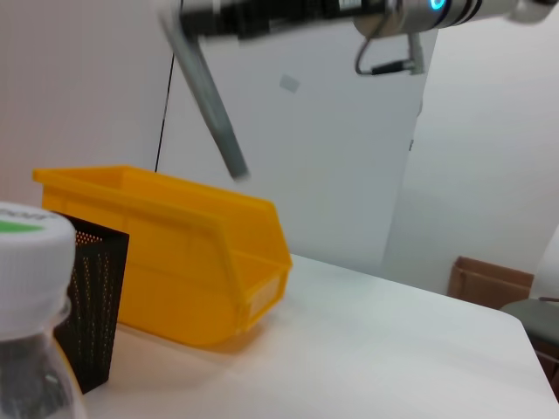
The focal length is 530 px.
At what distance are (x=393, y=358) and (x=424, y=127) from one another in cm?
211.4

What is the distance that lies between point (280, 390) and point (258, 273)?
0.15 metres

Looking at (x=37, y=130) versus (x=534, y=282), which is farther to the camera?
(x=534, y=282)

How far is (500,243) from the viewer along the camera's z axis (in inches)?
98.56

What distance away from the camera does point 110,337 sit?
1.232ft

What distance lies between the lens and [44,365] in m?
0.11

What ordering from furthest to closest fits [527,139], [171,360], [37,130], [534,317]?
1. [527,139]
2. [534,317]
3. [37,130]
4. [171,360]

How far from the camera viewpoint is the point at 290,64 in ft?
2.73

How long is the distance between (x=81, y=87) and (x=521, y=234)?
7.502ft

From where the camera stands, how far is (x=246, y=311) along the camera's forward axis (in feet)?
1.45

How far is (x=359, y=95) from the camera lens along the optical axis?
0.82 meters

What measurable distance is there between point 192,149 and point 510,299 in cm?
200.2

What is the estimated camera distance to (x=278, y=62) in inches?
32.89

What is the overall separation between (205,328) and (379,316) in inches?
10.39

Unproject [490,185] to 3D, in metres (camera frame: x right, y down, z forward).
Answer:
(0.999, -0.123, 2.470)

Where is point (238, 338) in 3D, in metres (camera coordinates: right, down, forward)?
(-0.033, 0.119, 0.502)

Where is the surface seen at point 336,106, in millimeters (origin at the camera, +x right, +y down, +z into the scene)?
(98, -164, 827)

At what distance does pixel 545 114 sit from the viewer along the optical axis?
235.4cm

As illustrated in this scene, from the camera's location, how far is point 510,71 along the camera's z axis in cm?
235.4

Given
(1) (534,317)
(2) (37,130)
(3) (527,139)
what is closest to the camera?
(2) (37,130)

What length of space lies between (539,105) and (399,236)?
837 millimetres
